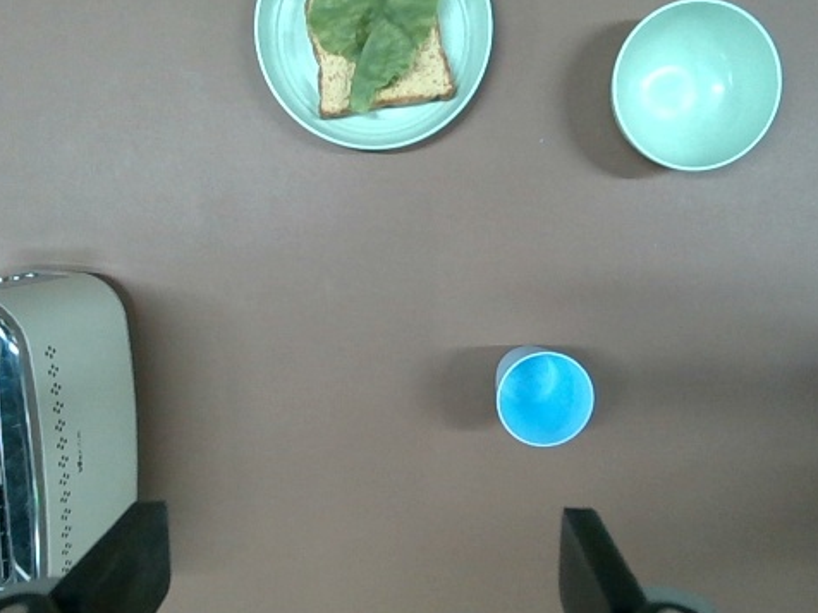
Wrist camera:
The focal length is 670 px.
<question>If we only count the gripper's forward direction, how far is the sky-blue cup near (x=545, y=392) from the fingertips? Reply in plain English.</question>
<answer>The along-axis distance from the fingertips to the sky-blue cup near (x=545, y=392) works out to 425 millimetres.</answer>
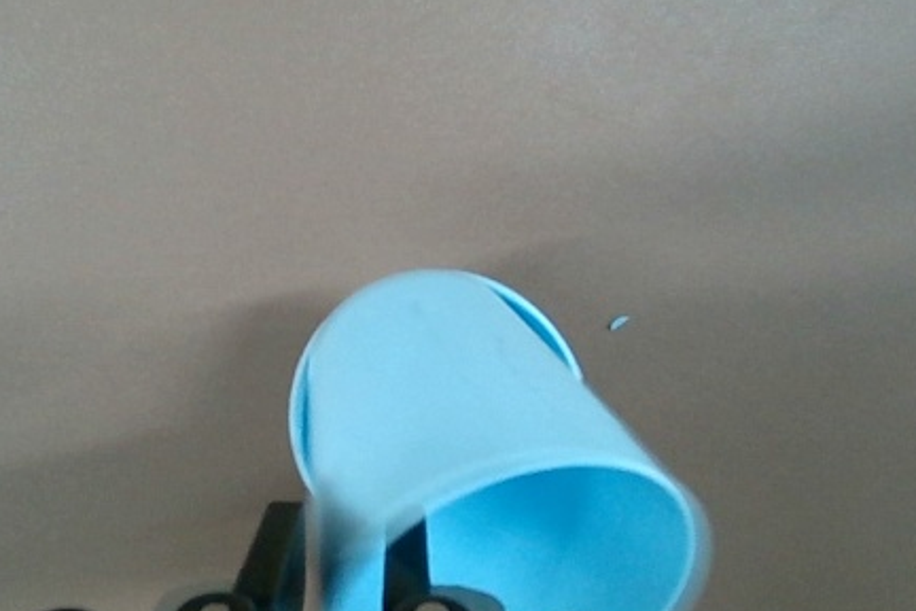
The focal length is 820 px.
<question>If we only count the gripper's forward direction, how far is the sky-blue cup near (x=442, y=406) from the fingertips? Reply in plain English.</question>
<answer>The along-axis distance from the fingertips to the sky-blue cup near (x=442, y=406) works out to 16 millimetres.</answer>
